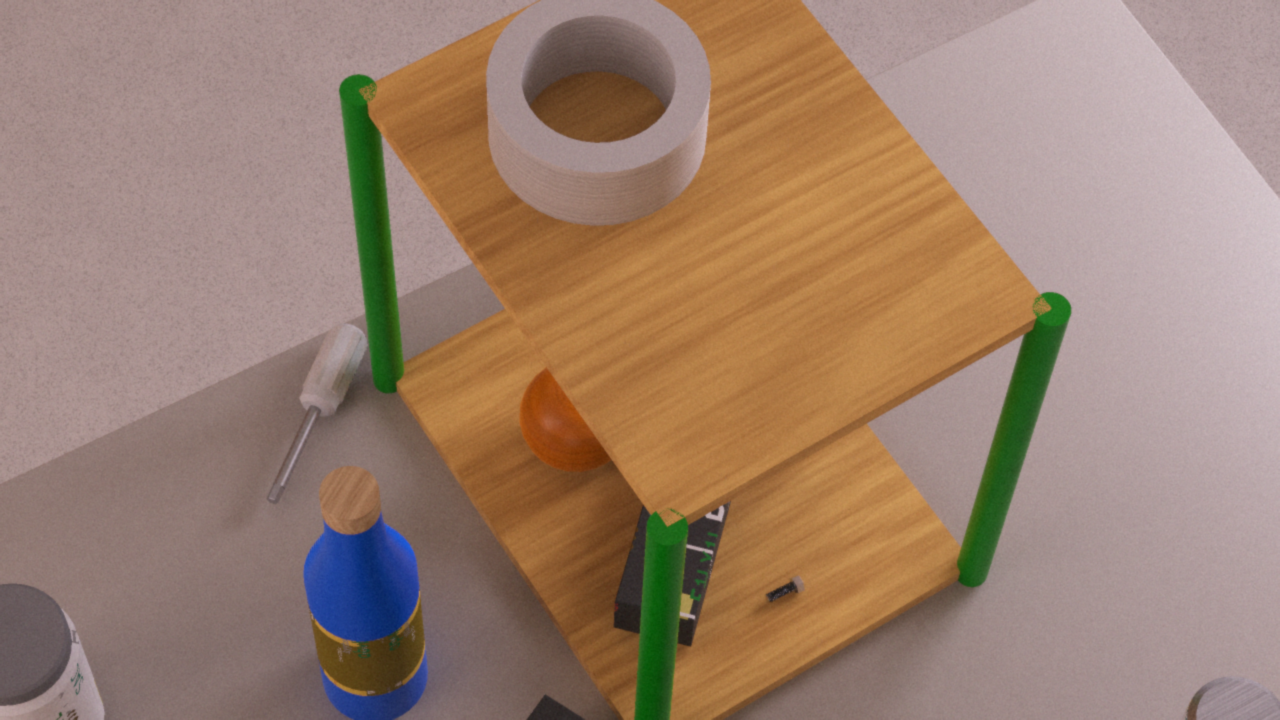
> What is the distance between the camera and the bolt at pixel [786, 589] in m? Answer in a sentence.
The depth is 1.61 m.
> Is the screwdriver at pixel [323, 391] less than 0.7 m away from where the picture was taken? Answer yes or no.
No.
> Checking: how far is the bottle at pixel [364, 603] from my camera right now in m? Answer in a sentence.
The depth is 1.45 m.
> Please report the distance between the lens and the surface at [0, 473]. Answer in m. Tell me briefly.
Estimated at 2.70 m.
